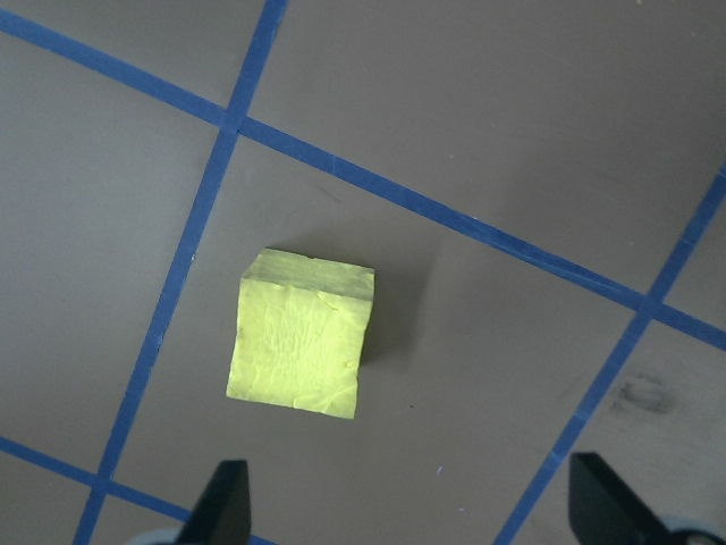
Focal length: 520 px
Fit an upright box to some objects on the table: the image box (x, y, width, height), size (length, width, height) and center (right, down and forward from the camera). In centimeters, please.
1. yellow cube: [227, 249, 147, 170]; [6.0, 5.8, 6.3]; [-2.8, 2.6, 26.4] cm

